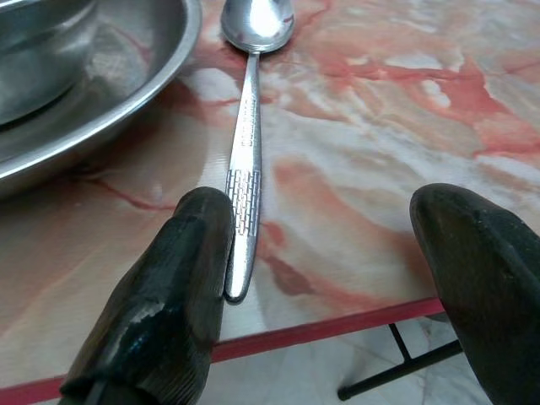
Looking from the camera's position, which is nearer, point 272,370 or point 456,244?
point 456,244

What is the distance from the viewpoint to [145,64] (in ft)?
0.481

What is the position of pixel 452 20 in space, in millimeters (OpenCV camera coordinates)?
(128, -126, 238)

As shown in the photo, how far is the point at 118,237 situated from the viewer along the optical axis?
104 millimetres

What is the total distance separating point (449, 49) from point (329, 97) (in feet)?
0.347

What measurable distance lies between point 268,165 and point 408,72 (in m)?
0.111

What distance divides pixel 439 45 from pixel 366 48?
0.052 metres

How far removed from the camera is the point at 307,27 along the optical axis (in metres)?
0.206

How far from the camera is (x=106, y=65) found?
0.148m

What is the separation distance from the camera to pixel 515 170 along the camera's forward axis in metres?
0.143

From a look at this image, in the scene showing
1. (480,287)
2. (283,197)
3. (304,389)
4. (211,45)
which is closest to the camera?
(480,287)

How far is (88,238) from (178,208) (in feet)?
0.131

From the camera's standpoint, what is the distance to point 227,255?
8.9 cm

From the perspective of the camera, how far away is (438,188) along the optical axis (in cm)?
9.0

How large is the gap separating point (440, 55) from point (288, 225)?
163 millimetres

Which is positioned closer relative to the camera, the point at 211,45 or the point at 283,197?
the point at 283,197

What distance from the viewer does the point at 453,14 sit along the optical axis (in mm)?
246

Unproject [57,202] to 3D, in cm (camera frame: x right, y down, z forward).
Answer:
(-6.7, 0.1, 10.9)

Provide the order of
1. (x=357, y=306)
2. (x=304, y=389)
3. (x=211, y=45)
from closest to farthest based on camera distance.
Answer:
(x=357, y=306), (x=211, y=45), (x=304, y=389)

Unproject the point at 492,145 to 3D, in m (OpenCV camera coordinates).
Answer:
(0.099, -0.025, 0.153)

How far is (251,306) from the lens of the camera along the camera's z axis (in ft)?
0.310

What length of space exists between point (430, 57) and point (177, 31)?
0.487ft

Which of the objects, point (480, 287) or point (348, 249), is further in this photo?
point (348, 249)
